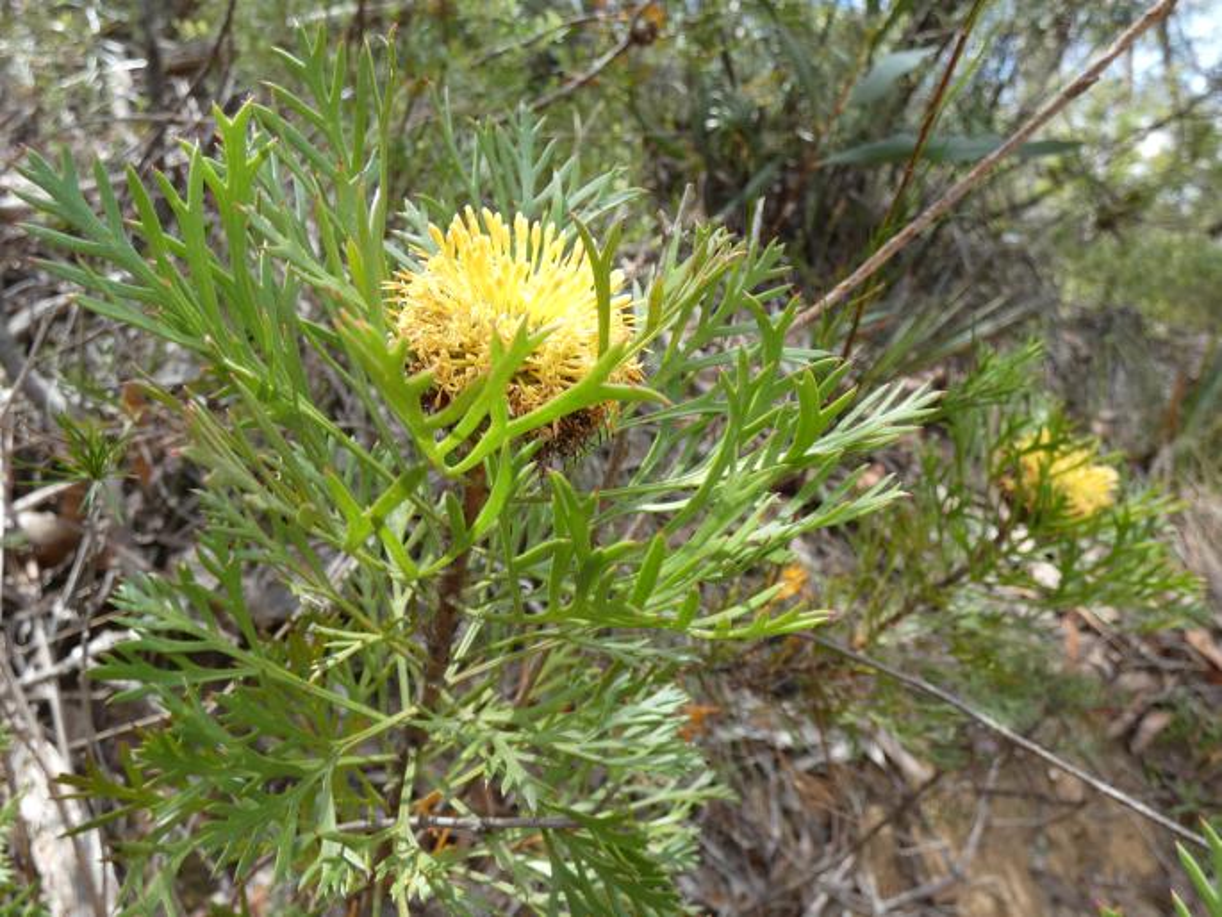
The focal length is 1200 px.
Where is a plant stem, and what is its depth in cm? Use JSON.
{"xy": [436, 655], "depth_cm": 20.8}
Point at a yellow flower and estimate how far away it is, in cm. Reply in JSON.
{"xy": [500, 304], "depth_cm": 17.1}
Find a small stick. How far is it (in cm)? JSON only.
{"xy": [1012, 737], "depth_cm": 26.8}
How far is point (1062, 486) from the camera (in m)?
0.309
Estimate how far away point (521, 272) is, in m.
0.172
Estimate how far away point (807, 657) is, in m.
0.327
